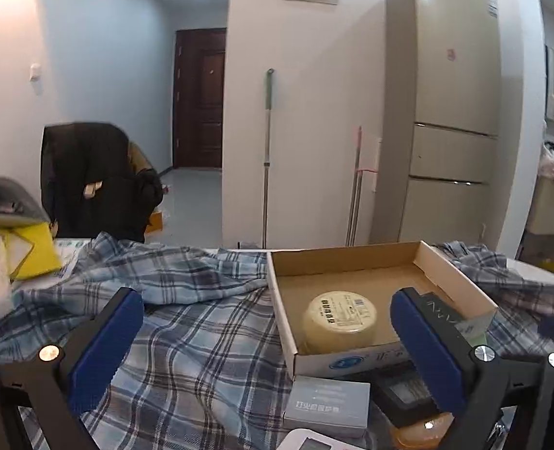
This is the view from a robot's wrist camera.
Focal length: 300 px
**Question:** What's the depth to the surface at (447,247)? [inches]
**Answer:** approximately 19.7 in

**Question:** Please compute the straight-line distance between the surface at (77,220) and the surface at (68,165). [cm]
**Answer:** approximately 28.3 cm

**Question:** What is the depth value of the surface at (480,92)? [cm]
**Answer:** approximately 108.9 cm

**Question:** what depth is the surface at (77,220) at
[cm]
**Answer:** approximately 124.9 cm

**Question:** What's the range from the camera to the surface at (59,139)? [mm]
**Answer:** approximately 1092 mm

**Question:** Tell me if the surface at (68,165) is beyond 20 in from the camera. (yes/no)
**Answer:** yes

